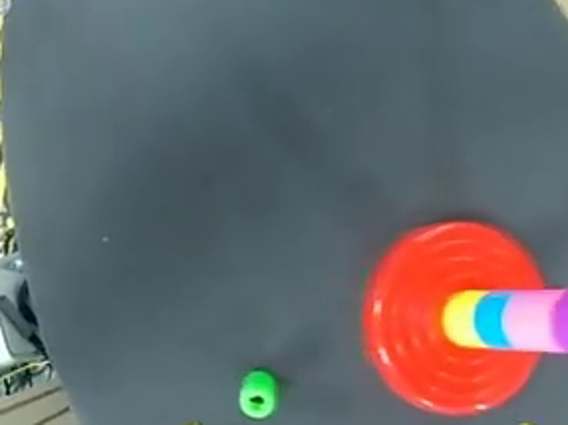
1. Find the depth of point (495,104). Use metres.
0.382
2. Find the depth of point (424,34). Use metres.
0.398
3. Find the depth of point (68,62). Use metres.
0.393
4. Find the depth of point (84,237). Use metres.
0.352
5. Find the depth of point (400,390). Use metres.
0.304
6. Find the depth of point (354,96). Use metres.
0.381
